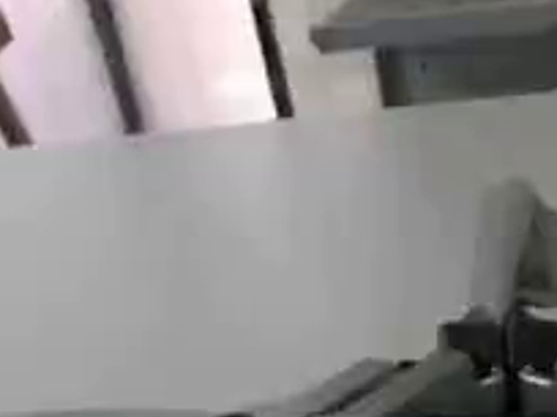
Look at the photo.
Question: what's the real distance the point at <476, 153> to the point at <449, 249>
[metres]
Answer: 0.117 metres

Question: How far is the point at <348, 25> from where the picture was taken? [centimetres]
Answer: 119.6 centimetres

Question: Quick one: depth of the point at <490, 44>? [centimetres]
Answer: 147.7 centimetres

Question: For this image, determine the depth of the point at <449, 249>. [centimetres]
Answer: 42.9 centimetres

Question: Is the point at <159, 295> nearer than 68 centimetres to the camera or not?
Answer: yep

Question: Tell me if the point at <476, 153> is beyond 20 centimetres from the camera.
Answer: yep

